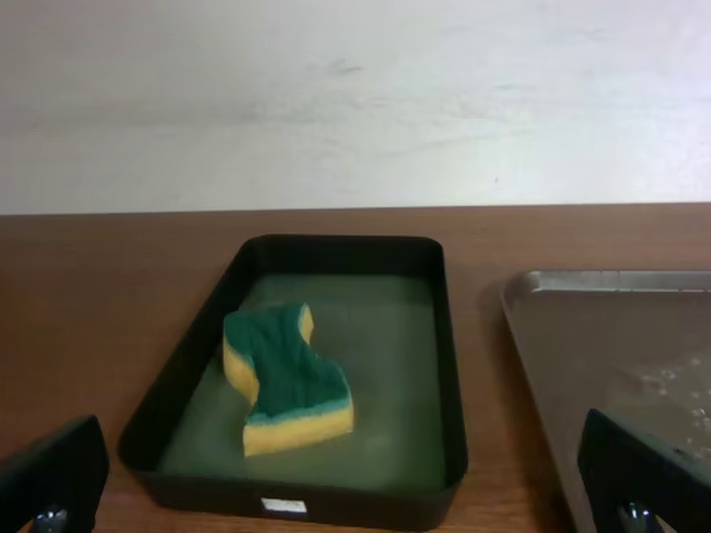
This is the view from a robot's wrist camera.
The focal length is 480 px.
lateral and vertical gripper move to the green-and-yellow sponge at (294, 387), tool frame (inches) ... 1.3 to the left, 5.1 down
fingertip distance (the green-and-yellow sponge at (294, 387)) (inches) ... 8.5
